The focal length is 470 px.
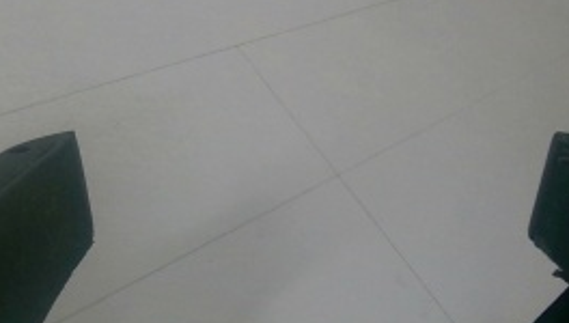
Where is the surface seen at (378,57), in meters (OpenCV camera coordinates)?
(0.057, -0.063, 0.288)

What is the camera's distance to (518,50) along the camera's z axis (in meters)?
0.336

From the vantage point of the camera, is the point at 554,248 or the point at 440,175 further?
the point at 440,175

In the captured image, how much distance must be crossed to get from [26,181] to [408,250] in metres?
0.180

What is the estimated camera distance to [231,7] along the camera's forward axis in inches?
10.88

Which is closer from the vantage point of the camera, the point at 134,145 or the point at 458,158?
the point at 134,145

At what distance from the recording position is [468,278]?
218mm

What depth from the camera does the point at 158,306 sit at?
0.171 metres

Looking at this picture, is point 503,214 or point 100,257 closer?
point 100,257

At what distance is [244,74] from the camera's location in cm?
25.0

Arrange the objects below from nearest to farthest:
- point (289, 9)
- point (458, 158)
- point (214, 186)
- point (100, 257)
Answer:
1. point (100, 257)
2. point (214, 186)
3. point (458, 158)
4. point (289, 9)

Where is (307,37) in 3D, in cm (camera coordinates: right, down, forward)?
(1.3, -7.2, 28.0)

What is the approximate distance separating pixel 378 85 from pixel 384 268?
0.114 meters

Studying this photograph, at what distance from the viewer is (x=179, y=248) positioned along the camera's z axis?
18.6 cm

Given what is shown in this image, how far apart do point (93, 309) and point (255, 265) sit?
6.4 centimetres

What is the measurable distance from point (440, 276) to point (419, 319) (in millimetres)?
26

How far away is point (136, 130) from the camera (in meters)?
0.212

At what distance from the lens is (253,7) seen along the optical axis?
11.09 inches

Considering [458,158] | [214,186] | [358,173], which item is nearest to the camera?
[214,186]

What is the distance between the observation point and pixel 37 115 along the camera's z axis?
20.2cm

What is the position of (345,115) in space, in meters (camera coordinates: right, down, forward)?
(0.033, -0.024, 0.254)

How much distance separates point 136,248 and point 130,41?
4.46 inches

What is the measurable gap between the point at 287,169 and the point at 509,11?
247 millimetres
